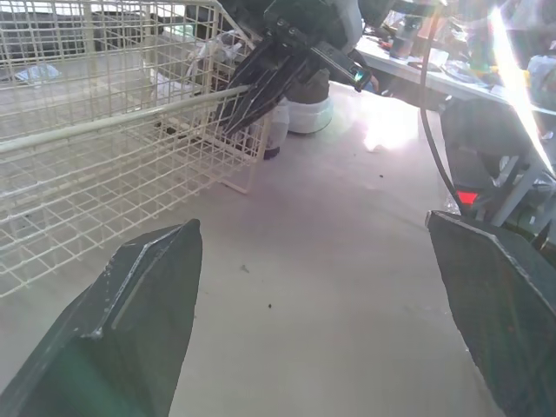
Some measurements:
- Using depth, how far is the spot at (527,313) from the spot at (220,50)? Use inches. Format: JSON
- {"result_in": 11.5}
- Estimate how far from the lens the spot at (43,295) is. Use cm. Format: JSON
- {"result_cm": 18.8}
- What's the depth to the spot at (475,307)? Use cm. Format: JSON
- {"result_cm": 7.7}
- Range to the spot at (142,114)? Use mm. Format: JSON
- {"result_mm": 189}
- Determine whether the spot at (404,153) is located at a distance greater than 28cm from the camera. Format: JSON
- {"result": true}
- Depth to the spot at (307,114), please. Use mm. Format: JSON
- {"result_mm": 447}
